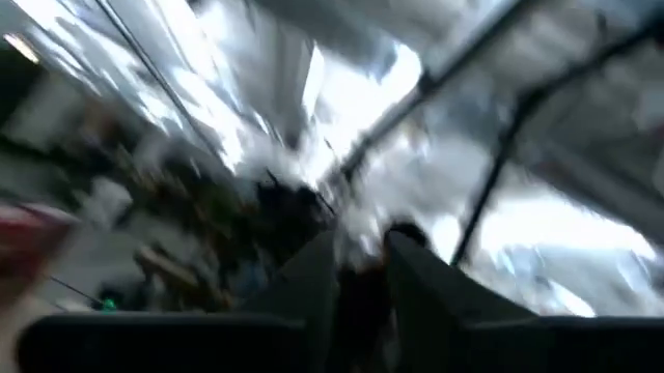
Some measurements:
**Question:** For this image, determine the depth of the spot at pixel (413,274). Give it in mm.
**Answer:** Roughly 79 millimetres.

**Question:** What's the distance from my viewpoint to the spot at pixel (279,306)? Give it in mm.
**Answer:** About 59 millimetres from the camera.

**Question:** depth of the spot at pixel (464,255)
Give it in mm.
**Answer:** Maybe 814 millimetres.

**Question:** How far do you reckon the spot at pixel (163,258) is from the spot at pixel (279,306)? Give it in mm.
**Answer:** Roughly 1893 millimetres.

